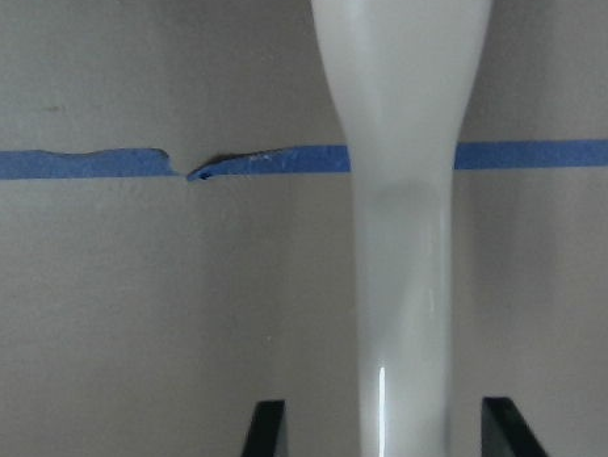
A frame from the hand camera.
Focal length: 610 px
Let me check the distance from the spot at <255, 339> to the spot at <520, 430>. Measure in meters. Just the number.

0.123

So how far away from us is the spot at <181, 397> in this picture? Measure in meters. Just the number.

0.255

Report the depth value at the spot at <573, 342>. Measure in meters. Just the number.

0.241

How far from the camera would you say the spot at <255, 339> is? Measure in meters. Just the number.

0.238

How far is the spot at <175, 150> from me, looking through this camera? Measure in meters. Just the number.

0.194

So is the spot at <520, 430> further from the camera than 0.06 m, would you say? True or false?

true

